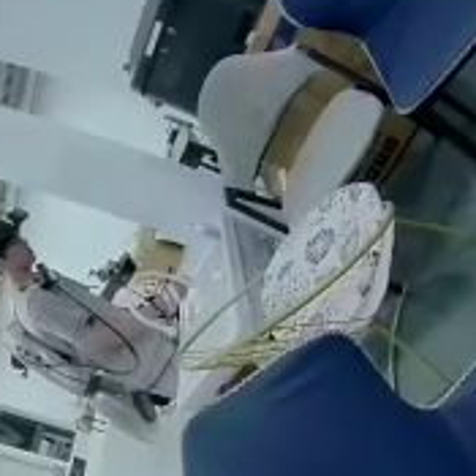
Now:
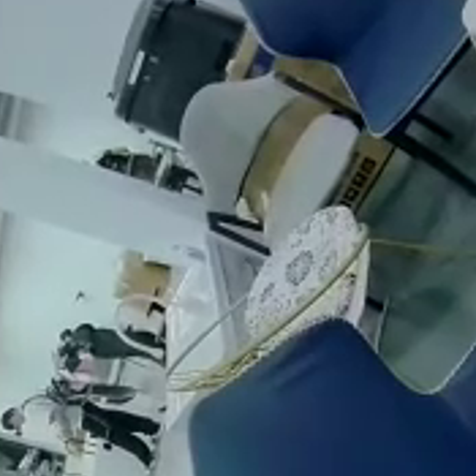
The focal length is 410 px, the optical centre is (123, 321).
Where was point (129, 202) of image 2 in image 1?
[144, 178]
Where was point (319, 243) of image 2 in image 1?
[341, 221]
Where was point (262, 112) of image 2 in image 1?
[283, 86]
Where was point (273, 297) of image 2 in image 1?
[291, 276]
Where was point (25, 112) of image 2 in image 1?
[39, 85]
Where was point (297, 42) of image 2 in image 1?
[321, 13]
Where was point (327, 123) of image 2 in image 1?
[350, 99]
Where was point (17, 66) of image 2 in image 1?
[31, 38]
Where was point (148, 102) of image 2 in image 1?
[165, 74]
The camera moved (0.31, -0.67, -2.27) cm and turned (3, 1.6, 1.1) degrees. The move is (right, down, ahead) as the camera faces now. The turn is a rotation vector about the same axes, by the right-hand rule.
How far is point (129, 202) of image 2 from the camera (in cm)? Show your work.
In image 1: (144, 178)
Lens distortion: too large to triangulate
Estimated depth ≈ 168.3 cm
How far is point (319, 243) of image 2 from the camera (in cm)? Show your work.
In image 1: (341, 221)
Lens distortion: too large to triangulate
Estimated depth ≈ 89.9 cm
